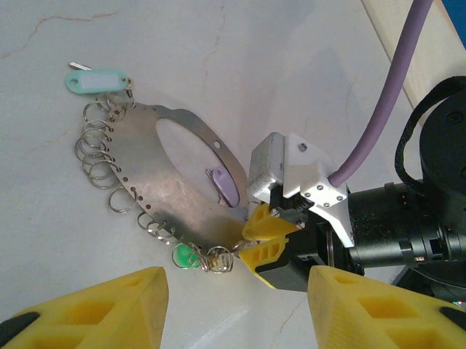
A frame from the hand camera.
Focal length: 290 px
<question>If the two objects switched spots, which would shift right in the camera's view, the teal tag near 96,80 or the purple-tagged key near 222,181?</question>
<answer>the teal tag</answer>
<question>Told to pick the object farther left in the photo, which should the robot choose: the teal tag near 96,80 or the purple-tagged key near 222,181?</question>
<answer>the teal tag</answer>
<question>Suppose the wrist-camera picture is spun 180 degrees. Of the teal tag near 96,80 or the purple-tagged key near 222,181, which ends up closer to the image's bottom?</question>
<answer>the teal tag</answer>
